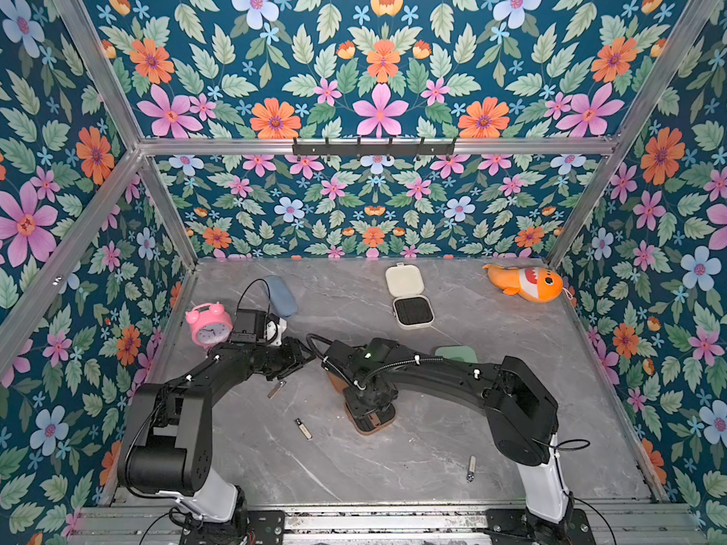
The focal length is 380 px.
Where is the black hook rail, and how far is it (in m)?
(389, 149), 0.936 m
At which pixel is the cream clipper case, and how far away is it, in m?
(413, 309), 1.098 m
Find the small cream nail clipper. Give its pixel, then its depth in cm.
(309, 434), 87.5 cm
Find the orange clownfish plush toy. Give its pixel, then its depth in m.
(533, 284), 1.060 m
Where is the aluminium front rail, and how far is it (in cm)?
(89, 531), 76.6 cm
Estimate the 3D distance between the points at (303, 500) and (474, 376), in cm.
49.6
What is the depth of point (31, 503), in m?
0.669
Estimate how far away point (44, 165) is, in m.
0.693
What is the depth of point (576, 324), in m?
1.125
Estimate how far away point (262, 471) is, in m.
0.833
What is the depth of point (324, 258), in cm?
125.8
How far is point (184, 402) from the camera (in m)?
0.476
